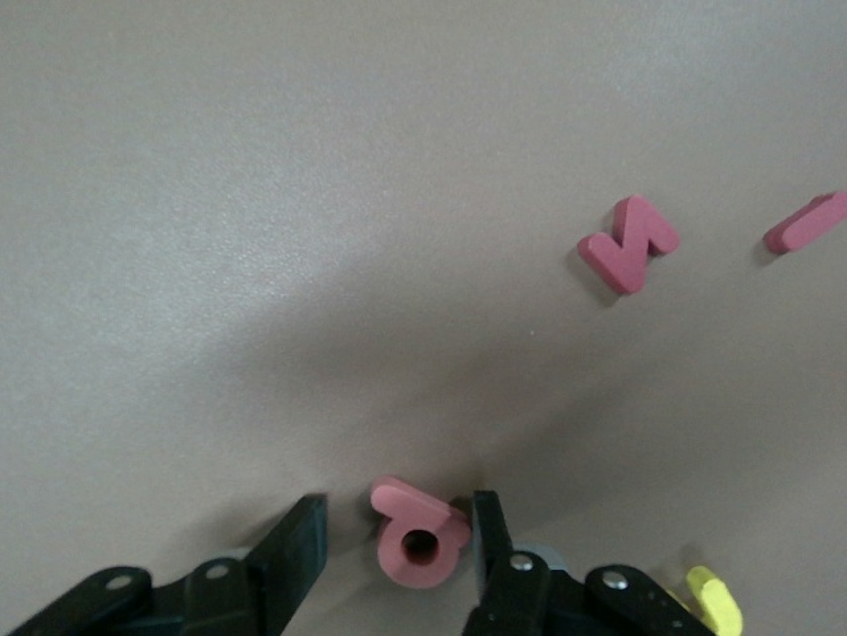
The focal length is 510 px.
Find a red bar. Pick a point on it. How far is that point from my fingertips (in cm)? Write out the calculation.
Where the fingertips would meet: at (395, 517), depth ≈ 16.4 cm
Red bar: at (805, 223), depth ≈ 16.5 cm
Forward = object depth - fingertip depth = 16.5 - 16.4 = 0.1 cm
Right of the fingertips ≈ 13.3 cm
Down from the fingertips ≈ -9.5 cm
Distance = √(forward² + right² + down²) = √(0.1² + 13.3² + (-9.5)²) = 16.3 cm
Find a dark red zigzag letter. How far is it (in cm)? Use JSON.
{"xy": [627, 243], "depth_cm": 15.6}
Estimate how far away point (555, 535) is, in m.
0.166
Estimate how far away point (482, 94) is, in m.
0.157
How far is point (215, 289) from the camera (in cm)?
14.9
